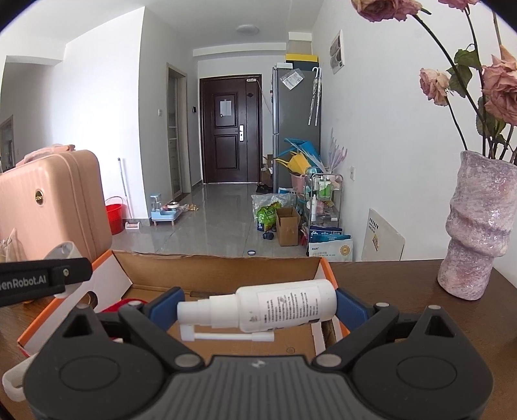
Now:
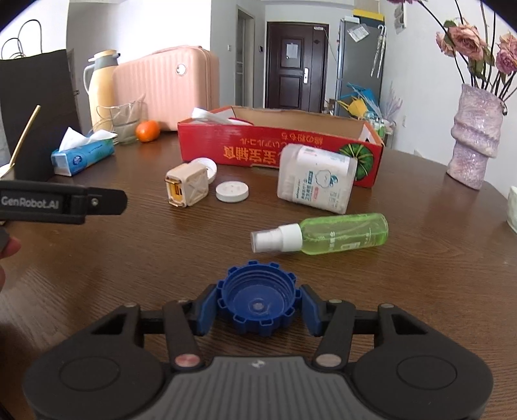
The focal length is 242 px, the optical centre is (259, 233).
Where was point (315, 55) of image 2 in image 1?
[250, 110]
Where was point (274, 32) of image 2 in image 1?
[207, 90]
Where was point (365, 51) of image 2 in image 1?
[300, 98]
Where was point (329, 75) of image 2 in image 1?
[265, 129]
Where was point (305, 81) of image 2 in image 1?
[241, 138]
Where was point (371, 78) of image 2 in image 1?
[308, 127]
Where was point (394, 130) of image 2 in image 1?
[341, 185]
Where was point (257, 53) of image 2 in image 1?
[190, 114]
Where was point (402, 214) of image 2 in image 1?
out of view
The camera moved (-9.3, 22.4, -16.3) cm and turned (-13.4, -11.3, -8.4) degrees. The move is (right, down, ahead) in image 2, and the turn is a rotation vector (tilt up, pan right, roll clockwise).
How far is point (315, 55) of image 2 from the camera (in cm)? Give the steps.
Same point in image 1: (250, 110)
Lens distortion: too large to triangulate
Depth by eye: about 345.3 cm
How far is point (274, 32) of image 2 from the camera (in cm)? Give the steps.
Same point in image 1: (207, 90)
Lens distortion: too large to triangulate
Depth by eye: about 334.1 cm
